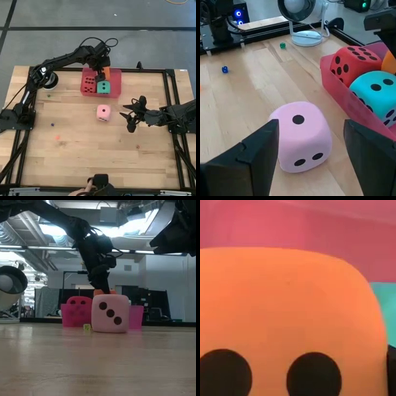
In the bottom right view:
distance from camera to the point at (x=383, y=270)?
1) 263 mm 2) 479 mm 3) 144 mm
1) 263 mm
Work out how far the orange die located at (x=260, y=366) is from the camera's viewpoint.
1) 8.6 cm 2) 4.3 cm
1) 8.6 cm
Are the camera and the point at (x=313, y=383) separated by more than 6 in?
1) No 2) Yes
1) No
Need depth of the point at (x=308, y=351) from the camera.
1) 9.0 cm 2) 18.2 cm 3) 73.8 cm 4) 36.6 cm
1) 9.0 cm
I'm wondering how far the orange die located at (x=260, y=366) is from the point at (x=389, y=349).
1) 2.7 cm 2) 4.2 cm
2) 4.2 cm
